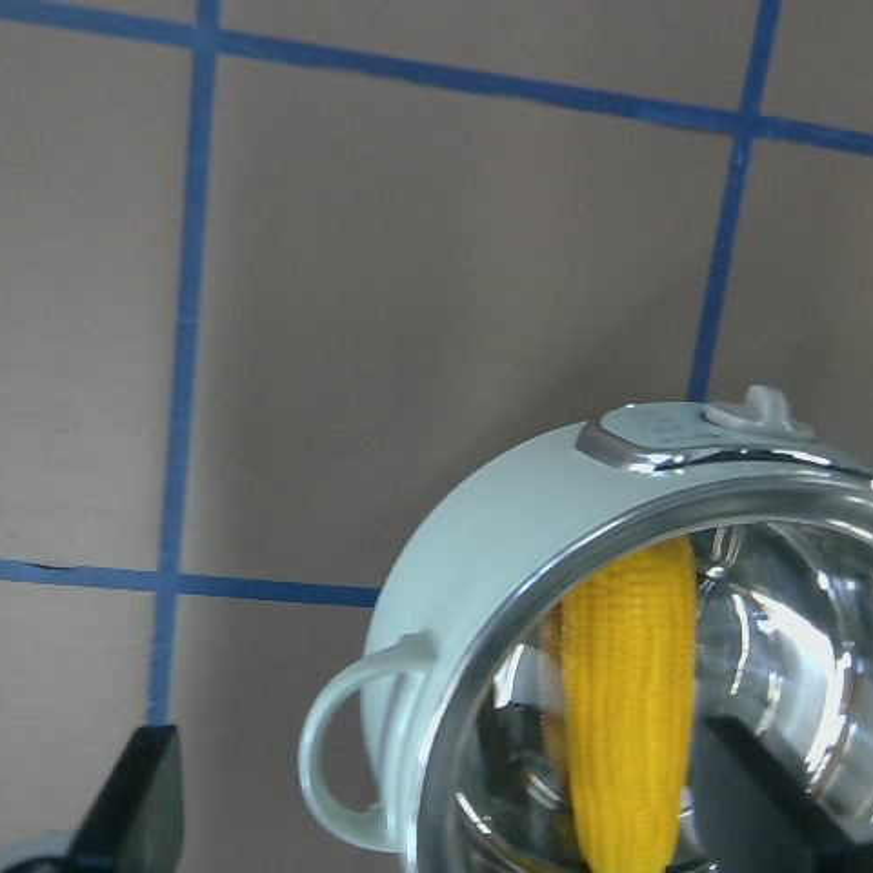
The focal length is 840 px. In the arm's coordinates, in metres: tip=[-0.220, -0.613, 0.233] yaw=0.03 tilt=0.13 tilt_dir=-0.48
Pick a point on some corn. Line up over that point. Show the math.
Corn: pixel (633, 692)
Where the gripper would land: (336, 481)
Error right in the picture: about 0.104 m
Error up in the picture: about -0.065 m
Picture right, in the arm's axes = (cos(yaw), sin(yaw)) = (cos(0.03), sin(0.03)) = (1.000, 0.030)
Picture up, in the arm's axes = (-sin(yaw), cos(yaw)) = (-0.030, 1.000)
Move = error right * picture right + error up * picture up = 0.104 * (1.000, 0.030) + (-0.065) * (-0.030, 1.000) = (0.106, -0.062) m
New position = tip + move = (-0.220, -0.613) + (0.106, -0.062) = (-0.114, -0.675) m
Length of the move = sqrt(0.106^2 + (-0.062)^2) = 0.123 m
Lined up before the move (within 0.02 m)? 0.123 >= 0.02, so no
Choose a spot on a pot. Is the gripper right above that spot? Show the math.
Pot: pixel (506, 528)
Where the gripper would land: (336, 481)
Error right in the picture: about 0.047 m
Error up in the picture: about 0.009 m (measured parallel to the ground, though from here the point appears below the landing spot)
Picture right, in the arm's axes = (cos(yaw), sin(yaw)) = (cos(0.03), sin(0.03)) = (1.000, 0.030)
Picture up, in the arm's axes = (-sin(yaw), cos(yaw)) = (-0.030, 1.000)
Move = error right * picture right + error up * picture up = 0.047 * (1.000, 0.030) + 0.009 * (-0.030, 1.000) = (0.047, 0.010) m
New position = tip + move = (-0.220, -0.613) + (0.047, 0.010) = (-0.173, -0.603) m
Length of the move = sqrt(0.047^2 + 0.010^2) = 0.048 m
Lined up (within 0.02 m)? 0.048 >= 0.02, so no
